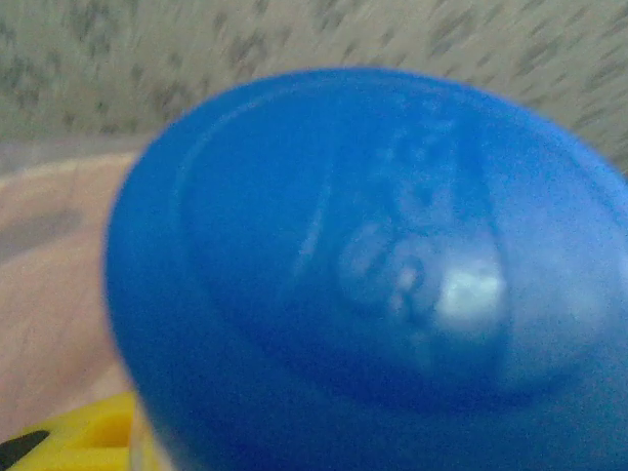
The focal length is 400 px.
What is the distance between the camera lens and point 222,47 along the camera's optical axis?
33.8 cm

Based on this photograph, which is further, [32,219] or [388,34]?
[388,34]

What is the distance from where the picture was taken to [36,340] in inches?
10.06

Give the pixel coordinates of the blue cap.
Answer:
[379, 269]

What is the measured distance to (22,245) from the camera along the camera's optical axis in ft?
0.62

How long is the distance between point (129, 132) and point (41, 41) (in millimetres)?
110

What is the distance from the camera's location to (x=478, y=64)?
15.97 inches

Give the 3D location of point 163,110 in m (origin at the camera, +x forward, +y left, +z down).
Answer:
(0.386, 0.144, -0.119)

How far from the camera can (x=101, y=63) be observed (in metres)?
0.33

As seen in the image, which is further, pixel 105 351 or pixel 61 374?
pixel 105 351

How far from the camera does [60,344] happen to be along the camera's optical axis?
285 mm

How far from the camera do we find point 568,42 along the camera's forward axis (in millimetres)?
401

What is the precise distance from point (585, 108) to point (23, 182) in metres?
0.60

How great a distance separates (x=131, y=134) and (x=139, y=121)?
21 millimetres

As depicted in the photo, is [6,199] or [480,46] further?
[480,46]

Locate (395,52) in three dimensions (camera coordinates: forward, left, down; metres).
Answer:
(0.375, -0.077, -0.171)

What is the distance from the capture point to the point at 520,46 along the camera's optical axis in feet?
1.29

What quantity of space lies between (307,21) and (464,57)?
16.8cm
